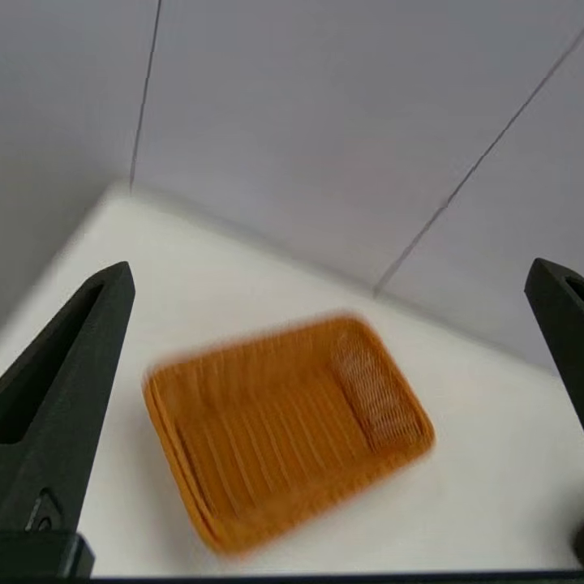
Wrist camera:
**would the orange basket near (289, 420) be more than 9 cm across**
Yes

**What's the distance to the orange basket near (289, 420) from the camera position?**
63.1 cm

